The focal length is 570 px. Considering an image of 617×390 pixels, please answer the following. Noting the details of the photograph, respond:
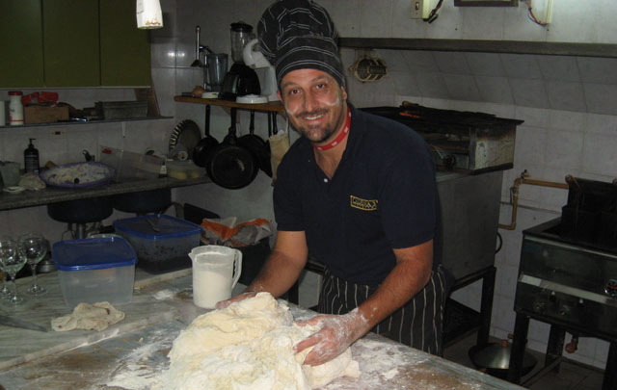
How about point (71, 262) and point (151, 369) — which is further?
point (71, 262)

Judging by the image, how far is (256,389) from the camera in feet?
4.20

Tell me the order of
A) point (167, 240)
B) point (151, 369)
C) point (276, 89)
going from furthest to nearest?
point (276, 89) → point (167, 240) → point (151, 369)

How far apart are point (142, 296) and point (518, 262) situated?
2.38 meters

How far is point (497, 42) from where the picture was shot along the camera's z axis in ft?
8.65

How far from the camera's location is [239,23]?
143 inches

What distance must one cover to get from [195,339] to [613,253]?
2.00 meters

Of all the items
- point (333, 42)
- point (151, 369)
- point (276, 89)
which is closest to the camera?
point (151, 369)

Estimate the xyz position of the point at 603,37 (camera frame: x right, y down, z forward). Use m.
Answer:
(1.22, -0.66, 2.38)

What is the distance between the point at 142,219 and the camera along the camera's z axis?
7.72ft

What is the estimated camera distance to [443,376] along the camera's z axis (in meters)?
1.45

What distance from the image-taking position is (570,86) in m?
2.93

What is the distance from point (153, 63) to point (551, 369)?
3.48 meters

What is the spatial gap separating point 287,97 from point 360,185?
347mm

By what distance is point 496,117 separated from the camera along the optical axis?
327 cm

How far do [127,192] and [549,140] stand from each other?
105 inches

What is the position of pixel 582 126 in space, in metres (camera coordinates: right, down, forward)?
(1.47, -0.37, 3.07)

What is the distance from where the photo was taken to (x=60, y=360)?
1.51 m

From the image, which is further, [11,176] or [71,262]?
[11,176]

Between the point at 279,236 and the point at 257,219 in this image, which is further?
the point at 257,219

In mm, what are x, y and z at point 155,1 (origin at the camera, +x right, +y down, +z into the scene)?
(-465, -589, 1738)

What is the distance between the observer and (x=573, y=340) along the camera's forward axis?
10.5 ft

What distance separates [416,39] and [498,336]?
194cm
